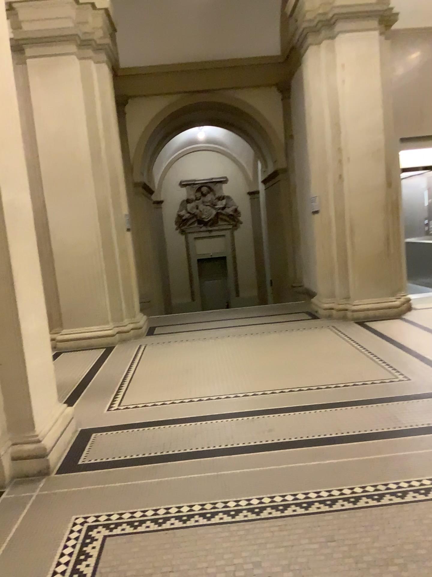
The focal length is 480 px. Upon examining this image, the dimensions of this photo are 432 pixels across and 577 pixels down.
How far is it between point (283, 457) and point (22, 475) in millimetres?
1646

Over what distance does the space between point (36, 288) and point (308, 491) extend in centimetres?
212

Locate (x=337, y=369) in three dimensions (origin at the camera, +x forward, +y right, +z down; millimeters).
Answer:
(4566, 1172, 835)

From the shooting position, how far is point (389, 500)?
96.3 inches

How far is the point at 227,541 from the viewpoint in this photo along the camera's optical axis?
2.25m

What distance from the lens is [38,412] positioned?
127 inches

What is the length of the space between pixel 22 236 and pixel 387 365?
11.1 ft

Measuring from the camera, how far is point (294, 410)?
12.3 feet

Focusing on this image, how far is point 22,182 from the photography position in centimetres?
328

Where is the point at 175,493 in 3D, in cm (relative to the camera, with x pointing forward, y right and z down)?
(270, -22, 119)

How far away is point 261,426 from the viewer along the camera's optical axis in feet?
11.5

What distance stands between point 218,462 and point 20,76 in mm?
2926

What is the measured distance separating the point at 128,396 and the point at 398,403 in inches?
91.6

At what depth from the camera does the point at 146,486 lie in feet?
9.19

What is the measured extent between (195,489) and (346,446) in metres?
1.01

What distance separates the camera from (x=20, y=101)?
3.30 meters

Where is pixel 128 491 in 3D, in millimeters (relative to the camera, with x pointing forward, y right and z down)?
(2768, -503, 1211)

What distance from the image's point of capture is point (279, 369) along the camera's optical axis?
4.79 m
